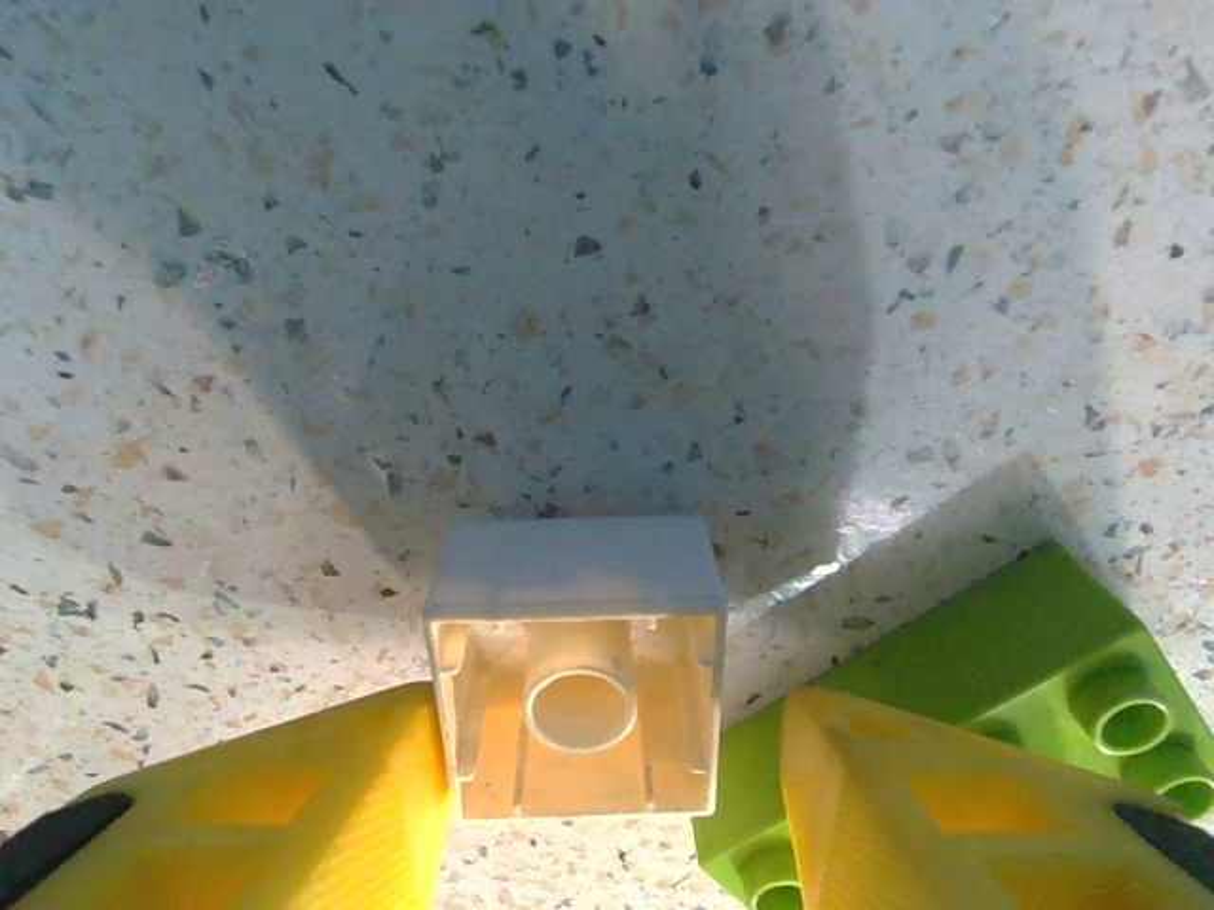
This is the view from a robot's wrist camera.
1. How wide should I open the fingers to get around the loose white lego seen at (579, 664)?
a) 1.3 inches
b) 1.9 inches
a
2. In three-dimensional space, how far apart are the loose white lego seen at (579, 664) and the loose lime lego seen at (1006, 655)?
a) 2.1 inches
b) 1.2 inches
a
